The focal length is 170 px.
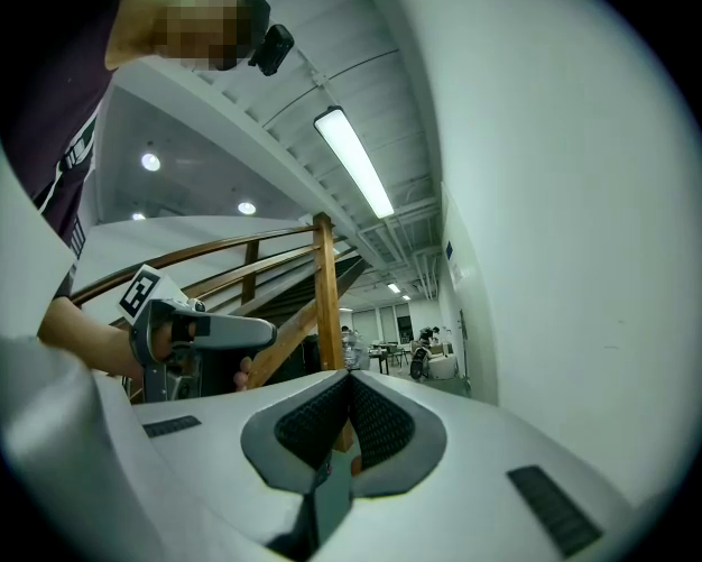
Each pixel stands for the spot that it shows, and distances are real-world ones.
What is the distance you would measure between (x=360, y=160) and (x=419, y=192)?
116.6cm

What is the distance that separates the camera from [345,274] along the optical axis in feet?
7.900

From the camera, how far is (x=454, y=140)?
70.8 cm

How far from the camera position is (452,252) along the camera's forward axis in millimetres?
1703

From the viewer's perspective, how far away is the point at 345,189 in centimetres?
188.1

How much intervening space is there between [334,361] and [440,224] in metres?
2.221

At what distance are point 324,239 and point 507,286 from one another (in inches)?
63.13

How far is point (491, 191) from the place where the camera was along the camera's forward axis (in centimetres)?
56.0

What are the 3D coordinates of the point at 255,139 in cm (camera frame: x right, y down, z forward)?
(-71.6, -106.2, 94.2)

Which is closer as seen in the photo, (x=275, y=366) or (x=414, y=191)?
(x=275, y=366)

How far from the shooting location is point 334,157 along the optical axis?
1.458 meters

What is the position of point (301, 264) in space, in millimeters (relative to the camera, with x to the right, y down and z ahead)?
(-1113, -376, 3655)

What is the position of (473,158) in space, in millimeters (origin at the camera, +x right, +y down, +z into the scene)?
(591, -592, 600)

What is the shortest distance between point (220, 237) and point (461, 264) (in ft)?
10.449

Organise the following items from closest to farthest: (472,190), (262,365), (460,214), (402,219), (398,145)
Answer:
(472,190) < (262,365) < (460,214) < (398,145) < (402,219)

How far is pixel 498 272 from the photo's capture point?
705mm

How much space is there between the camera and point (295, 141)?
4.042 feet

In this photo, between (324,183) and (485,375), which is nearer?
(485,375)

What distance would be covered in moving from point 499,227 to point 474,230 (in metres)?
0.353

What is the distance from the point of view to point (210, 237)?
6.624 feet

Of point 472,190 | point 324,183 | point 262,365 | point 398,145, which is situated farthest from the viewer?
point 324,183

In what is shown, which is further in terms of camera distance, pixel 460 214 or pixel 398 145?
pixel 398 145

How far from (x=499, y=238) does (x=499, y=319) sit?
0.464m
